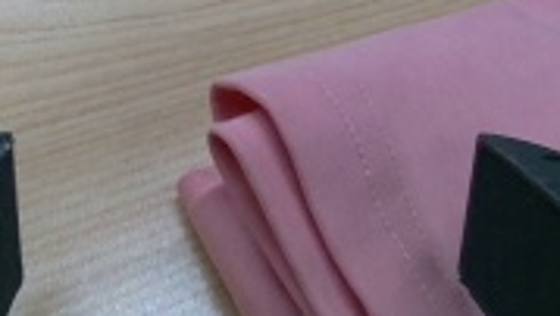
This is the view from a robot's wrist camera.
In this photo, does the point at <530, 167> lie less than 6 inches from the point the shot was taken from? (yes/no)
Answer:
yes
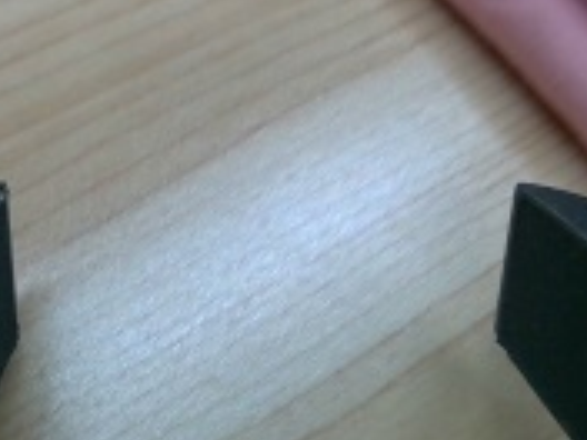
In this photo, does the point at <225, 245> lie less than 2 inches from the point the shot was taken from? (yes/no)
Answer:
no
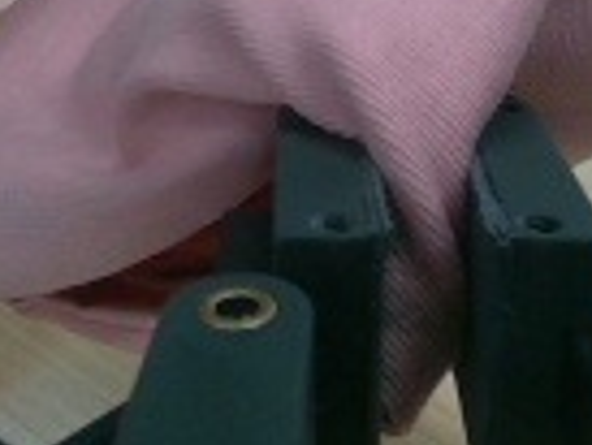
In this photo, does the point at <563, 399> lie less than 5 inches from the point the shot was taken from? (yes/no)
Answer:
yes
